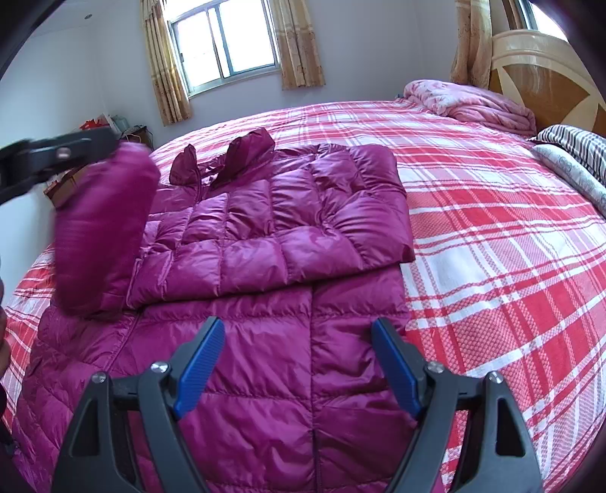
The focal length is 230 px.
Between pixel (368,175) and pixel (492,283), the nearer to the camera turns out to be pixel (492,283).
The camera sees pixel (372,423) at a depth of nine centimetres.
The distance between the lens and pixel (437,151) is thirty-three centimetres.
By my estimate, pixel (333,63) is one hundred forty-six centimetres from the camera.
